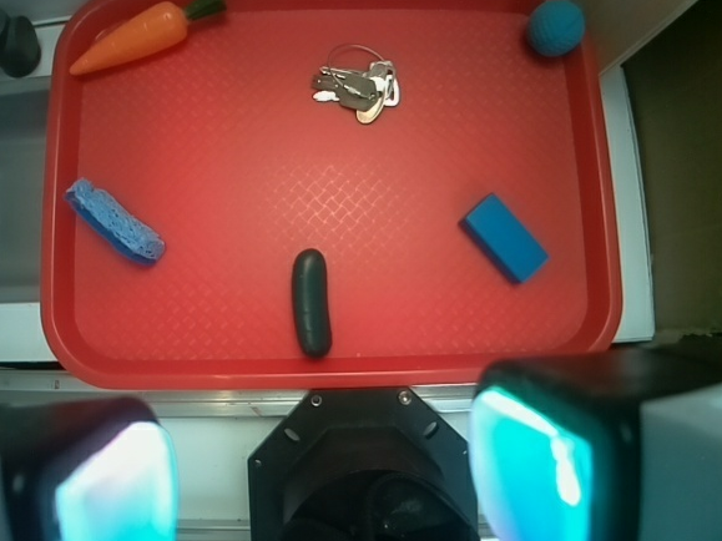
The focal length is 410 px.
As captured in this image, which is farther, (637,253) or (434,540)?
(637,253)

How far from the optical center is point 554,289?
0.307m

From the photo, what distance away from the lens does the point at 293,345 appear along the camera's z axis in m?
0.284

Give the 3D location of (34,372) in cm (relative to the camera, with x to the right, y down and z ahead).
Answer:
(-23.4, 7.3, 26.5)

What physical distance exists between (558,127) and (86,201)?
344 mm

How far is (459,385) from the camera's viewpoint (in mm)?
293

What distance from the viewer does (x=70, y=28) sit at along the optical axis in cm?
27.4

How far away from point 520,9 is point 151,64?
29.2 centimetres

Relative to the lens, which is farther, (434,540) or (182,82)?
(182,82)

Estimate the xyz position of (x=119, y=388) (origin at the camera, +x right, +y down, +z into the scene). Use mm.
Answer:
(-163, 80, 261)

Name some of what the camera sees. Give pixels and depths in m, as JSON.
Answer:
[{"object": "carrot", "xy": [135, 36], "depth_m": 0.276}, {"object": "teal ball", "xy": [555, 28], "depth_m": 0.302}, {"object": "keys", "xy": [357, 86], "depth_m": 0.304}, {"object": "whole red tray", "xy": [322, 368], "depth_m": 0.278}, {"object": "smooth blue block", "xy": [505, 237], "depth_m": 0.297}, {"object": "blue sponge", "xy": [114, 221], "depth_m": 0.258}]

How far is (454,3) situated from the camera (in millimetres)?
318

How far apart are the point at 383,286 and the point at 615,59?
9.38 inches

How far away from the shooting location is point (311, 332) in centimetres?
27.4

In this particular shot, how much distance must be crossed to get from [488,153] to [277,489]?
0.917 ft

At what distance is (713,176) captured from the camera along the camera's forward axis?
0.866 ft

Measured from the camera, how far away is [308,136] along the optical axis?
30.0 centimetres
